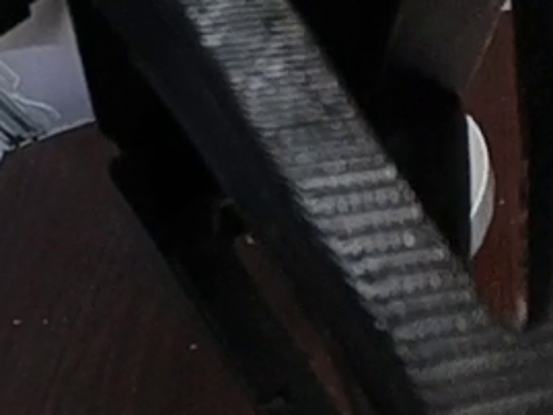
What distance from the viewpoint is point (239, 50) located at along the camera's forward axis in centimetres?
5.4

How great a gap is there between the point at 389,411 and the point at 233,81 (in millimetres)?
29

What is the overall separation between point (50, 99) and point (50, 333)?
33.7 cm

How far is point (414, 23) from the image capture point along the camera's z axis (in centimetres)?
10.5

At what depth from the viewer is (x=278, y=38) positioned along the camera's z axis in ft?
0.180

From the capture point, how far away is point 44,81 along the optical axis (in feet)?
2.369

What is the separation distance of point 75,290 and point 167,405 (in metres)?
0.153

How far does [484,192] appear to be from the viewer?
32.3 cm

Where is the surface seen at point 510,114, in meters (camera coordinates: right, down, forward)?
(0.148, -0.061, 0.422)

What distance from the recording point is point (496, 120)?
1.394ft

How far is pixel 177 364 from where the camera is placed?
425 mm

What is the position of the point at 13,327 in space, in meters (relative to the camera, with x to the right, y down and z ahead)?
(-0.213, 0.096, 0.527)

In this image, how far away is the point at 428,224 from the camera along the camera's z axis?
0.054 m

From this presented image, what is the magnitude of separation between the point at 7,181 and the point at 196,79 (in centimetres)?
66.9

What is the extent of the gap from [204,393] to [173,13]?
37.2 cm

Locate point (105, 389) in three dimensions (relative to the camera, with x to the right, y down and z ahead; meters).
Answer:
(-0.113, 0.121, 0.441)

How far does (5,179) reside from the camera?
0.676 meters
